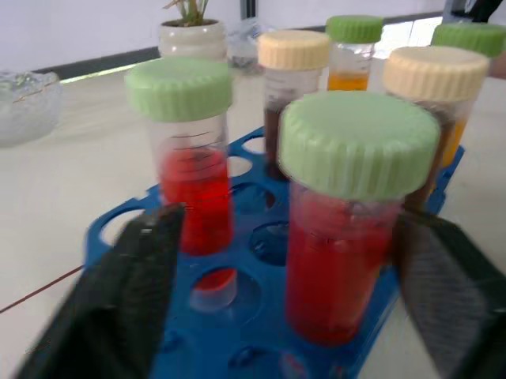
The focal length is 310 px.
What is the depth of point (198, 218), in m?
0.125
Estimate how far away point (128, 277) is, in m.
0.061
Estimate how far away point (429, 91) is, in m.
0.110
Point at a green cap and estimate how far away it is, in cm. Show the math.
Location: (171, 88)
Edges: (127, 89), (232, 89)
Size in pixels = 232 - 127 = 105 px
Real size ≈ 3.5 cm
Distance from the camera = focal length * real size / size in pixels = 310 * 3.5 / 105 = 10.3 cm
